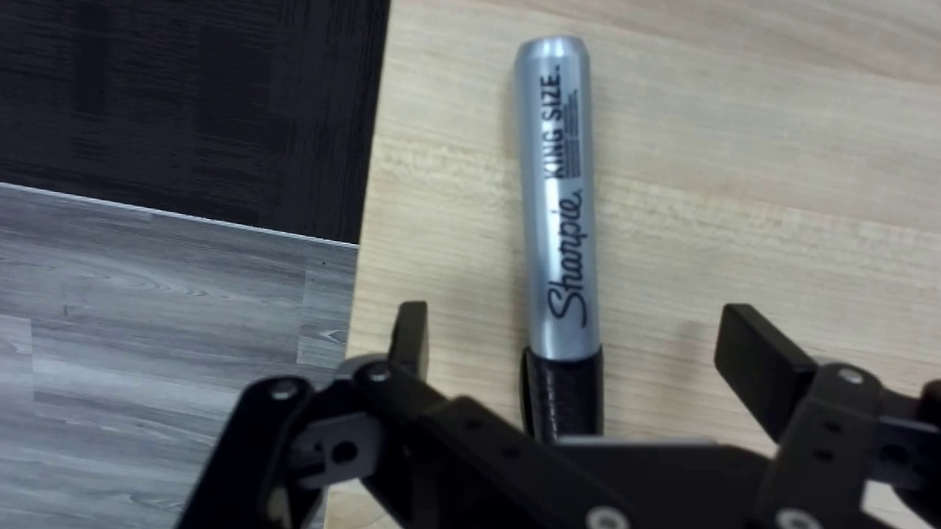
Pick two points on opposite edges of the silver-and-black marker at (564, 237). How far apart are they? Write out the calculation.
True size ≈ 1.9 cm
Endpoints: (525, 239), (595, 237)
Size in the image = √((595 - 525)² + (239 - 237)²) = 70 px
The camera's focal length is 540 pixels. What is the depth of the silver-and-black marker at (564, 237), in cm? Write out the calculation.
Distance from the camera = focal length × true size / size in the image = 540 × 1.9 / 70 = 14.7 cm
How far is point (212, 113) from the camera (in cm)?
94.9
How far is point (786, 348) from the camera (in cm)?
12.9
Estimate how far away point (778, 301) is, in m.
0.17
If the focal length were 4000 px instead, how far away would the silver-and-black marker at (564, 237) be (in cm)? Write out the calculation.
Distance from the camera = focal length × true size / size in the image = 4000 × 1.9 / 70 = 108.6 cm
